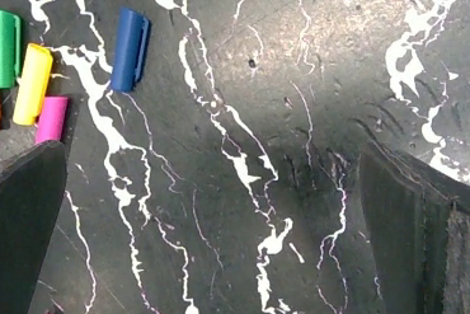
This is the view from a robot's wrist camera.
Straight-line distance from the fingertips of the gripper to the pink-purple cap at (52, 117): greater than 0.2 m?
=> No
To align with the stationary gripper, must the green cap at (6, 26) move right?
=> Yes
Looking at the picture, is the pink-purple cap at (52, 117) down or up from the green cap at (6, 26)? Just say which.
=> down
